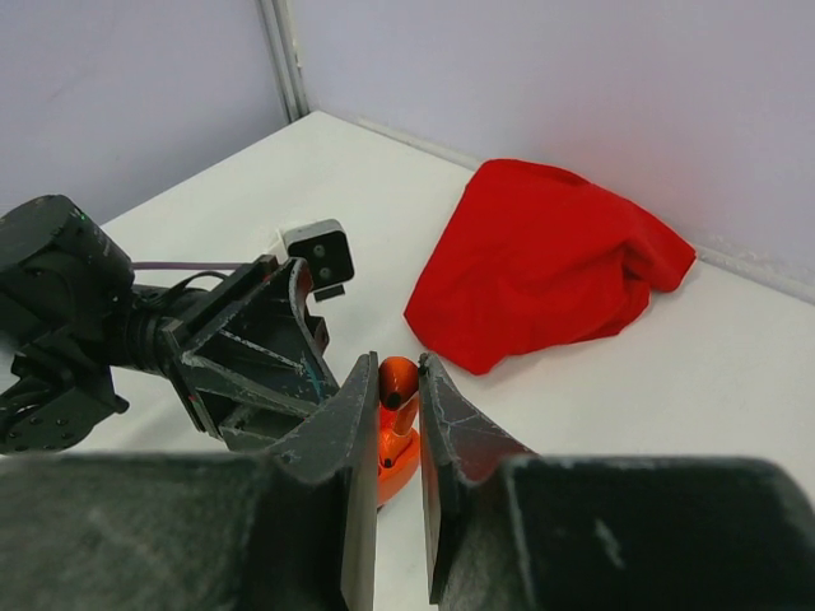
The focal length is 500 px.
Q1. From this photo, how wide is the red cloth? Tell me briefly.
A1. 0.200 m

